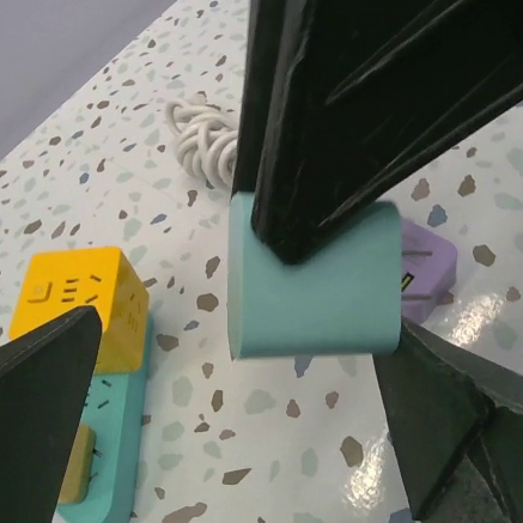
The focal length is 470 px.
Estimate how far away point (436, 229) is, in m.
0.315
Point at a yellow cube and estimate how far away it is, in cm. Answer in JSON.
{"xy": [96, 277], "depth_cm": 27.2}
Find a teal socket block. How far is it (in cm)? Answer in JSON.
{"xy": [332, 304], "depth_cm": 10.9}
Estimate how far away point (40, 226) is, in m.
0.464
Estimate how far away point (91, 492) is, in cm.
26.0
